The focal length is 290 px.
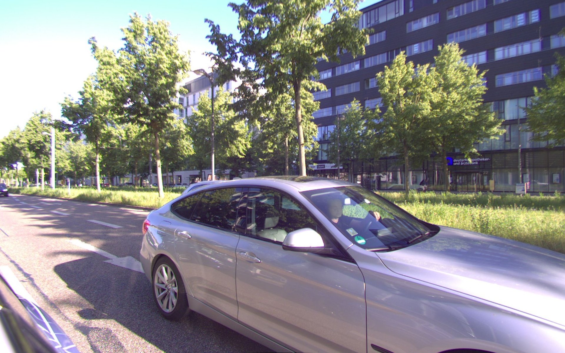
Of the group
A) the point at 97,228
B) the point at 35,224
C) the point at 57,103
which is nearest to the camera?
the point at 97,228

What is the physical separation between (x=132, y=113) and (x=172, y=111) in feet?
7.54

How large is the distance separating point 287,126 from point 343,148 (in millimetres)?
11187

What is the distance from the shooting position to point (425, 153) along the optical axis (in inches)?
1045

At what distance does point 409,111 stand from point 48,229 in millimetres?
18015

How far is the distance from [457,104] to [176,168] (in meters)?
49.5

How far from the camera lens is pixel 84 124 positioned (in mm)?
23763

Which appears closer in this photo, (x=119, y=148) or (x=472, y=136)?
(x=472, y=136)

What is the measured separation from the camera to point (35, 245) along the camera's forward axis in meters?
7.02

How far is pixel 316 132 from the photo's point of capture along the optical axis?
89.6ft

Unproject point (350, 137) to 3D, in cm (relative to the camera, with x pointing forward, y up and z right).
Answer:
(3092, 391, 762)

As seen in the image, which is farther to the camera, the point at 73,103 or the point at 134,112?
the point at 73,103

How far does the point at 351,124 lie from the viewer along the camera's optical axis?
32661mm

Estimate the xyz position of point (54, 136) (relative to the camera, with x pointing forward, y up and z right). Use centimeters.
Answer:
(3343, 431, -2547)

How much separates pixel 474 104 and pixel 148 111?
25308 millimetres

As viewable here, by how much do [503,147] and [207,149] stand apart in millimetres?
34974

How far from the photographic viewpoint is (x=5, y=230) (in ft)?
31.7

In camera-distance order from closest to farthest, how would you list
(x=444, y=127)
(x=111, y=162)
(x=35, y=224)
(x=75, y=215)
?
1. (x=35, y=224)
2. (x=75, y=215)
3. (x=444, y=127)
4. (x=111, y=162)

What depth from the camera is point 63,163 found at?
78272 millimetres

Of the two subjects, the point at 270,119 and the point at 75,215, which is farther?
the point at 270,119

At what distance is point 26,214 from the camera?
1422cm

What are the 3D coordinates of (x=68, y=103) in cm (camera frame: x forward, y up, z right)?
(2185, 521, -1563)

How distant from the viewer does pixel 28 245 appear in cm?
710
